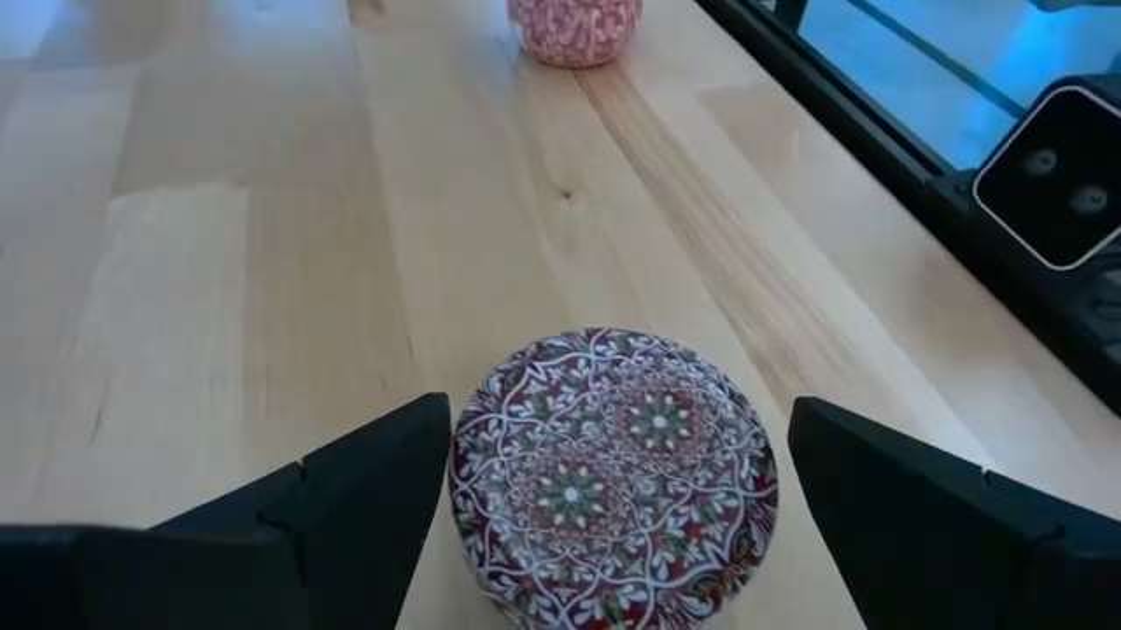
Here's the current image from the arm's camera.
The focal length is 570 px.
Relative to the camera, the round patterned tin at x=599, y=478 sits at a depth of 0.104 meters.
